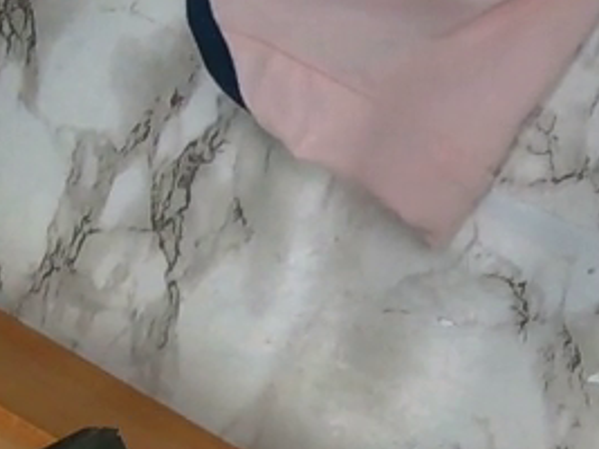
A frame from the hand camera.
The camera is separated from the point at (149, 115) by 0.266 m.
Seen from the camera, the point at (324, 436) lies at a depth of 0.261 m.
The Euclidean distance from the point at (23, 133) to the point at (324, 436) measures 0.126 m.
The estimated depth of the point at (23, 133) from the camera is 0.276 m.
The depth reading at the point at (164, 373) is 0.272 m.
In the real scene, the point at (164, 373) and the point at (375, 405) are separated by 0.066 m, point to point.
